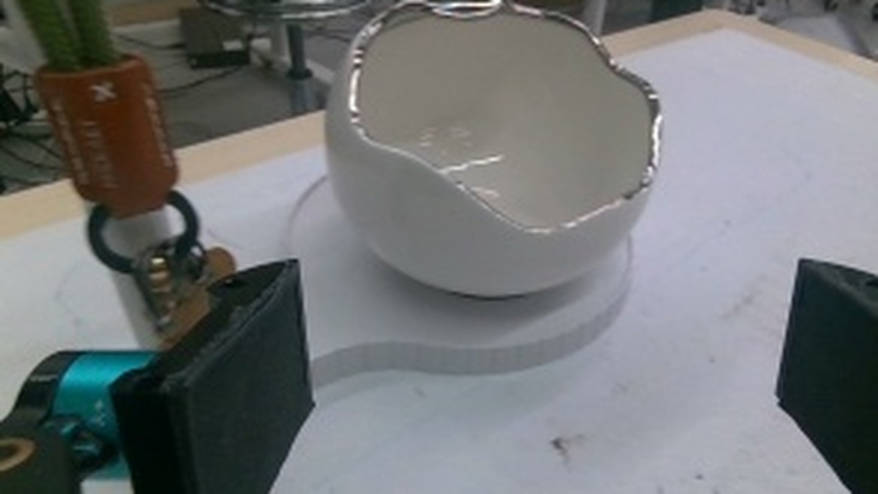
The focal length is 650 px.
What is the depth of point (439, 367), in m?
0.261
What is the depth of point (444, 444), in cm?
23.7
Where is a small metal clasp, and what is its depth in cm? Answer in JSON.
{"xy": [168, 275], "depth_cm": 17.4}
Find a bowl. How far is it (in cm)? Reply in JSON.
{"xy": [498, 159], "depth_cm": 32.2}
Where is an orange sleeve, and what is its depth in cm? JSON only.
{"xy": [123, 138], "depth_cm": 15.0}
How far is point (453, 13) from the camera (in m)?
0.252
